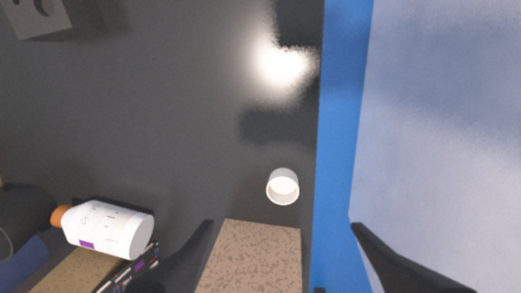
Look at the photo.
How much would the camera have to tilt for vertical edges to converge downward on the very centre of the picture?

24 deg.

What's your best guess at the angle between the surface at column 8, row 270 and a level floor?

90 deg.

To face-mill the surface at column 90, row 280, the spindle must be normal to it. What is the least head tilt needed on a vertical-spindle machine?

90 deg.

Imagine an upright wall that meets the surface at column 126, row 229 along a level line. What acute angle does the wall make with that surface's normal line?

58 deg.

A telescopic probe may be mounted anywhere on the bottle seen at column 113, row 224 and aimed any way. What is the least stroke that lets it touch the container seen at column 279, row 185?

172 mm.

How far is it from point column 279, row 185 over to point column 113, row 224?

217 mm.

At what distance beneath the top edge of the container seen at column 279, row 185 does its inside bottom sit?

20 mm.

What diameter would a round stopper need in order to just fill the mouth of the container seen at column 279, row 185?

35 mm.

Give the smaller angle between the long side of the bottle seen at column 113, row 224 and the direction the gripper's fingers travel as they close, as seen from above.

12 deg.

